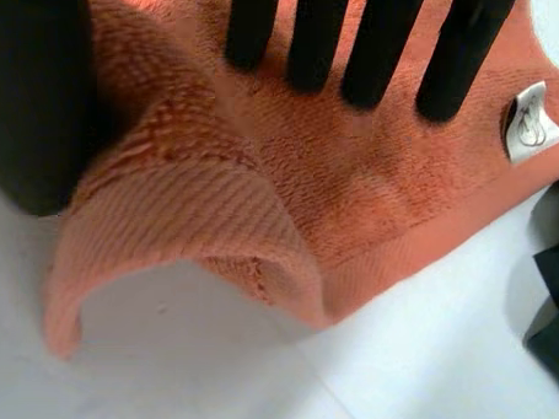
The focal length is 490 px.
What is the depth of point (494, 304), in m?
0.185
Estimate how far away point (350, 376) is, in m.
0.146
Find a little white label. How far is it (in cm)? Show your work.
Position in the image: (531, 124)
Endpoints: (516, 95), (538, 152)
Span in pixels = √((538 - 516)² + (152 - 95)²) = 61 px
True span ≈ 2.9 cm
Depth = focal length · true span / span in pixels = 490 · 2.9 / 61 = 23.3 cm
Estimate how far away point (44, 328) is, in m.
0.116
